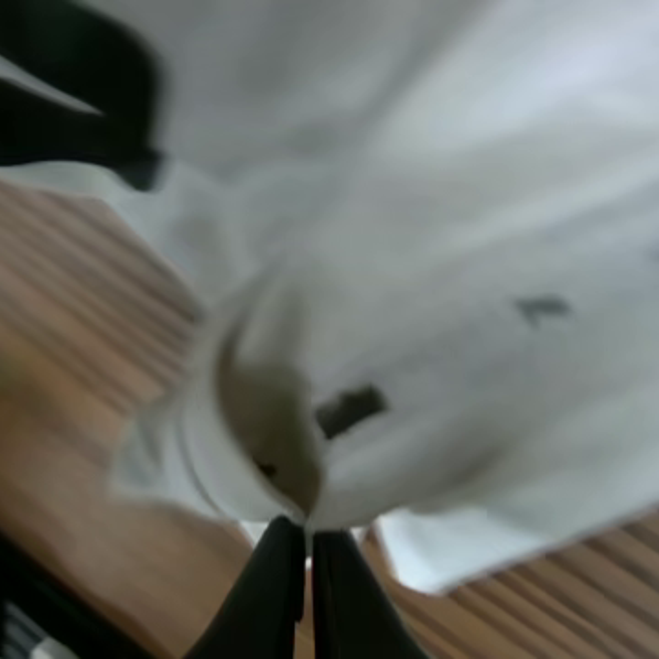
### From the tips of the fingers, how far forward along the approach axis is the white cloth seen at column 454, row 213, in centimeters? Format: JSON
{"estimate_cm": 4}

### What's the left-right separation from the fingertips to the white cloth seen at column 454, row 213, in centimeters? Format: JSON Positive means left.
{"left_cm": -3}

